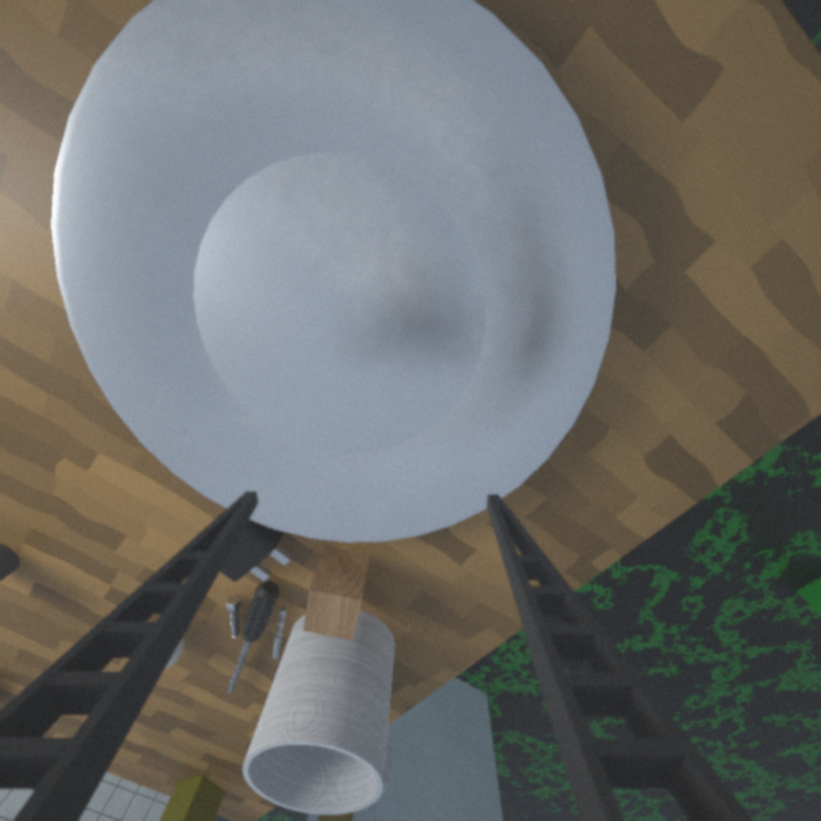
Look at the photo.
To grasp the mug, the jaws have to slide left.
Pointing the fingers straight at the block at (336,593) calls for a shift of 0.03 meters to the left and 0.11 meters down.
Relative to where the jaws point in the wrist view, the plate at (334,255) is 0.07 meters up.
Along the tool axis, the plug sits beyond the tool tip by 0.07 meters.
